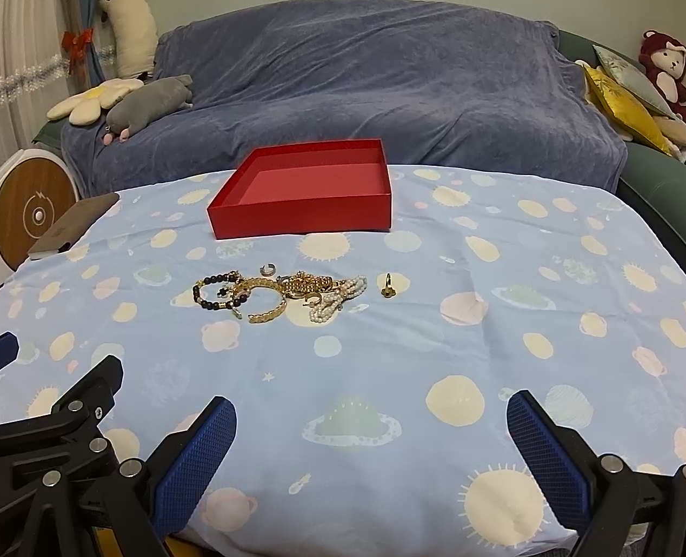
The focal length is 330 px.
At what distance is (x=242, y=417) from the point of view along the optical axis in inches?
9.39

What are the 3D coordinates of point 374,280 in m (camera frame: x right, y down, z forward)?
(0.034, 0.002, 0.357)

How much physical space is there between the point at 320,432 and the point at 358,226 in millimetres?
268

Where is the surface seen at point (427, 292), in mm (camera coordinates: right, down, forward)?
(88, 14, 339)

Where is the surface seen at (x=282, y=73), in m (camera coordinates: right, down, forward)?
(-0.272, -0.874, 1.212)

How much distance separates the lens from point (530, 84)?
1091 mm

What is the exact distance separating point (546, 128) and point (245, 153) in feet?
3.34

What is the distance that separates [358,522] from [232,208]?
37.3cm

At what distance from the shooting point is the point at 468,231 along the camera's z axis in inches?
16.59

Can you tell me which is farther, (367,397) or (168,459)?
(367,397)

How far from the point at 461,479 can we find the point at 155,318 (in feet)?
1.11

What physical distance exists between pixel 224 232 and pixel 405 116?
0.77 meters

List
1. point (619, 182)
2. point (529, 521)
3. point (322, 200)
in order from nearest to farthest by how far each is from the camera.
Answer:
point (529, 521), point (322, 200), point (619, 182)

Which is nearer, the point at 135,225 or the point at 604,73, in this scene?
the point at 135,225

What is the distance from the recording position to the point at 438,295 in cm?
33.3

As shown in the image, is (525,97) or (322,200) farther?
(525,97)

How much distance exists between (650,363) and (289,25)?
67.38 inches

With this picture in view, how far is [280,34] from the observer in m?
1.20

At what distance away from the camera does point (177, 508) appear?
64mm

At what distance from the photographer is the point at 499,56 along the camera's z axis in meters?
1.14

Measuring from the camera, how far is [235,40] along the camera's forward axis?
4.194 ft

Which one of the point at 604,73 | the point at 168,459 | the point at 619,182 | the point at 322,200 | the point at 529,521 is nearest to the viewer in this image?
the point at 168,459

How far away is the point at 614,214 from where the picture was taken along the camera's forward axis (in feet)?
1.53
